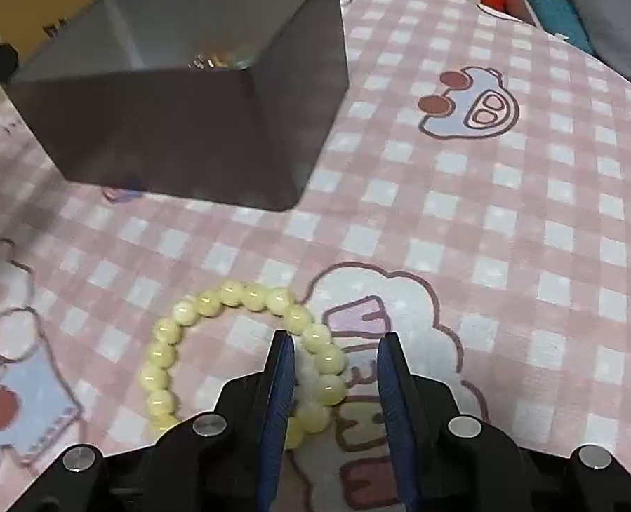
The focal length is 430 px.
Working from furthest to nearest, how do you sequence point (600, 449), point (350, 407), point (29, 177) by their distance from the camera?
point (29, 177)
point (350, 407)
point (600, 449)

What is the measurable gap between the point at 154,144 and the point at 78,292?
0.230 ft

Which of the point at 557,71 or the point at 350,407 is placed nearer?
the point at 350,407

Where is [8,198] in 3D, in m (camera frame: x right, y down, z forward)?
(-0.182, -0.032, 0.209)

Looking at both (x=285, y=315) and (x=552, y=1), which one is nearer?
(x=285, y=315)

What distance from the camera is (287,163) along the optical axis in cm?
15.5

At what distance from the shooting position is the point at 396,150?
0.596ft

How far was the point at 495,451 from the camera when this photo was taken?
0.067 metres

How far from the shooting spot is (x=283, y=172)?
0.157 m

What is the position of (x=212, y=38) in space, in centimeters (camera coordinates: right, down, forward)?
(-5.8, -11.9, 21.4)

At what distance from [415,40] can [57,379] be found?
0.828ft

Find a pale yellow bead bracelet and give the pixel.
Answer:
(190, 316)

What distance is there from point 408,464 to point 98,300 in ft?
0.454

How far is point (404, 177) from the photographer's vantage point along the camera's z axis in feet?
0.566

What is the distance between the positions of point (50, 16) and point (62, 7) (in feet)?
0.159

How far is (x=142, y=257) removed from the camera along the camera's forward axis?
0.170 metres

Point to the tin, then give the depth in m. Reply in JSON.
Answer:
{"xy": [194, 132], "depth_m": 0.146}

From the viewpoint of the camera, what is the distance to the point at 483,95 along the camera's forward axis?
0.196m

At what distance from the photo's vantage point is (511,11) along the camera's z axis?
3.223ft
